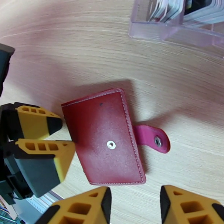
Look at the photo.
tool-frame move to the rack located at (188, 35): right 4.6 cm, up 9.4 cm, forward 8.1 cm
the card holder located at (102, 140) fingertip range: 7.6 cm
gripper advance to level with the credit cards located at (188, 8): 3.5 cm
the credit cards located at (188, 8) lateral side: right
